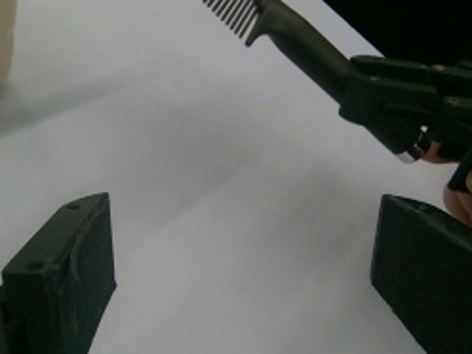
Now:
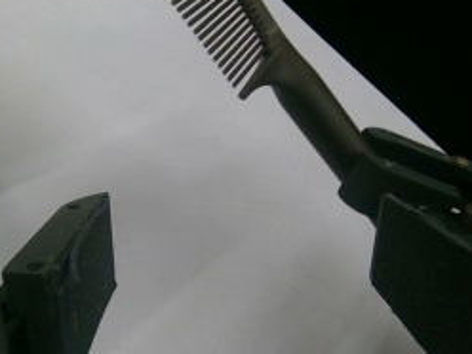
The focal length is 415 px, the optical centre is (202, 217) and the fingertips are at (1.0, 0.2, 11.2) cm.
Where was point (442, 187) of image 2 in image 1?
[421, 88]
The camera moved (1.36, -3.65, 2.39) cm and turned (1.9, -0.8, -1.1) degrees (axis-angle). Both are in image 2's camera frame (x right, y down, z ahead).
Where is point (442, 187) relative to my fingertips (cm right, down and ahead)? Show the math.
Same point in image 1: (421, 88)
Lens distortion: small
Corrected for the turn = (421, 88) rotated by (-1.9, 0.8, 1.1) degrees = (429, 106)
Parallax in y = 106 - 187 = -81 px
Pixels from centre = 106 - 217 = -111 px
Depth = (focal length * move down - pixels from centre * move ahead) / parallax = (415 * (-3.65) - (-111) * 2.39) / (-81) = (-1514.75 - (-265.29)) / (-81) = -1249.46 / (-81) = 15.4 cm
Right of the camera ~ 9.1 cm
Down from the camera ~ -1.1 cm
From the fingertips = (right, down, depth) - fingertips = (9.1, -1.1, 15.4) - (1.0, 0.2, 11.2) = (8.1, -1.3, 4.2) cm
Between the fingers? no
